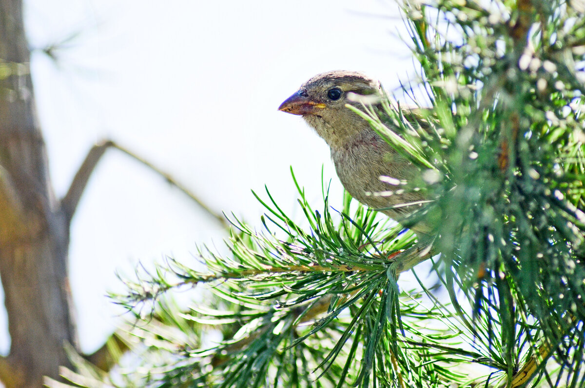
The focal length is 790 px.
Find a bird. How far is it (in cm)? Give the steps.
Location: (359, 143)
Edges: (313, 77), (422, 234)
Span in the image = √((422 − 313)² + (234 − 77)²) = 191 px
Actual span ≈ 5.8 cm
Distance from the camera = focal length × actual span / span in the image = 790 × 5.8 / 191 = 24.0 cm
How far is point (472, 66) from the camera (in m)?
0.146
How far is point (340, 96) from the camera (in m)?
0.258
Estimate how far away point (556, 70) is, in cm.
14.0
